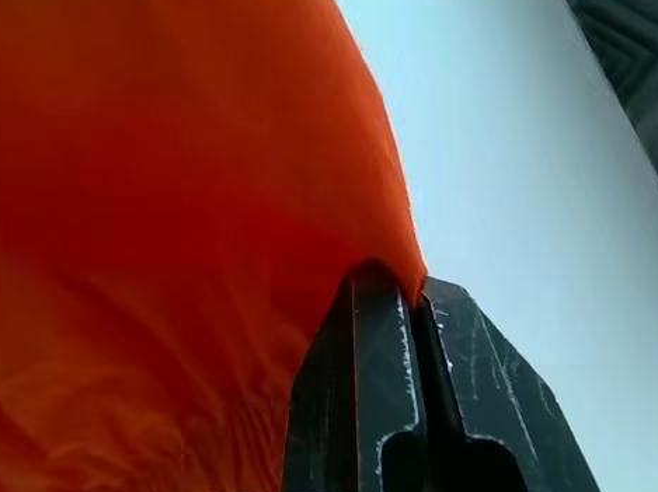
Input: From where the camera is, is the point at column 174, row 415 the more distant one compared to the point at column 554, row 438?
Output: Yes.
Input: How far do you reckon the point at column 174, row 415 is from the point at column 289, row 35 (cm)?
Output: 8.0
Input: I want to know how far the point at column 162, row 428 is from the camera. Give it in cm.
Output: 11.7
Input: If I'm looking through this camera, how far away is the point at column 316, row 111 (cm)?
Output: 8.3
